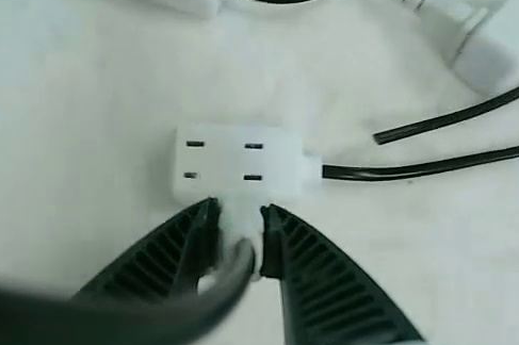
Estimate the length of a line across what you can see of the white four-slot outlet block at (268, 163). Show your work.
Physical span: about 5.8 cm
Opposite edges: (173, 163), (321, 163)
Span in the image = 321 - 173 = 148 px
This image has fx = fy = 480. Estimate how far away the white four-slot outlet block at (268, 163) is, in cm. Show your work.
Distance from the camera = focal length * physical span / span in the image = 480 * 5.8 / 148 = 18.8 cm
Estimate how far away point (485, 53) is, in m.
0.189
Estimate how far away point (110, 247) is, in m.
0.188
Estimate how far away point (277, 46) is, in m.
0.211
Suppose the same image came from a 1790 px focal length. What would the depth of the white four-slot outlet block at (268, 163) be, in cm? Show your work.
Distance from the camera = focal length * physical span / span in the image = 1790 * 5.8 / 148 = 70.1 cm
